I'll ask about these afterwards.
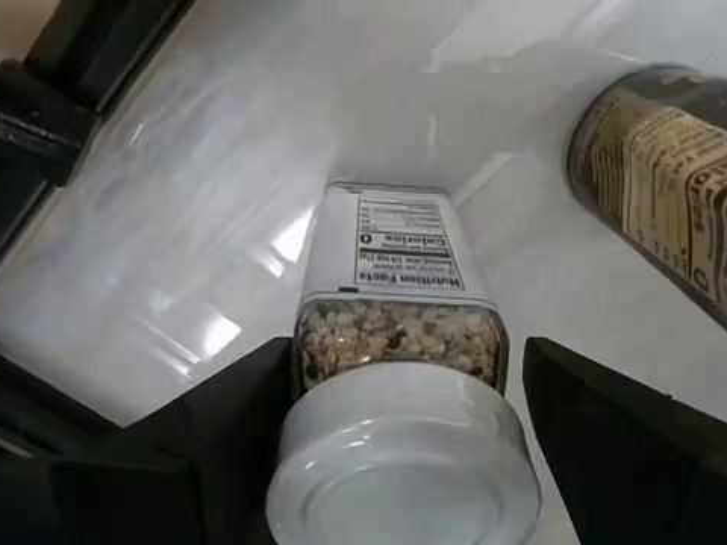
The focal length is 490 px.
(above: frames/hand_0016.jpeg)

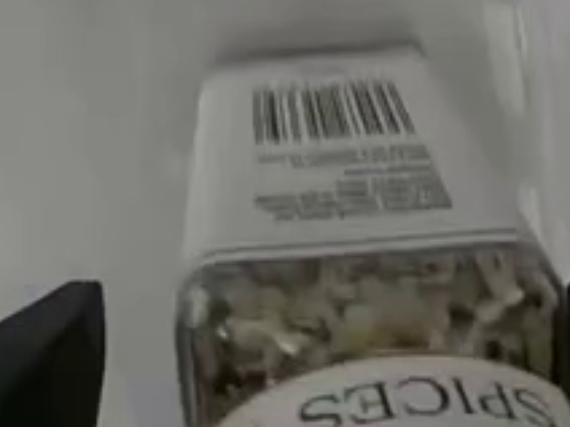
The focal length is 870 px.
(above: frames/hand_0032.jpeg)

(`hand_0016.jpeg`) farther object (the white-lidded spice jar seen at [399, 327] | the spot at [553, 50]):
spot at [553, 50]
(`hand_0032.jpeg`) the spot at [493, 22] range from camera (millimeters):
159
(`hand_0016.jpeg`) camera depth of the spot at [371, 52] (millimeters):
141
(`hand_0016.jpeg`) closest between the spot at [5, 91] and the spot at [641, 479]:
spot at [641, 479]
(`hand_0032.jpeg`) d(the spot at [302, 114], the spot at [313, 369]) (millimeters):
54
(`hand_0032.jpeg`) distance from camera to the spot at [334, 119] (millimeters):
128
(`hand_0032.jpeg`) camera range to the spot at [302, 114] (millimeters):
131
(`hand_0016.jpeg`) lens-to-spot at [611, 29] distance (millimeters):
136
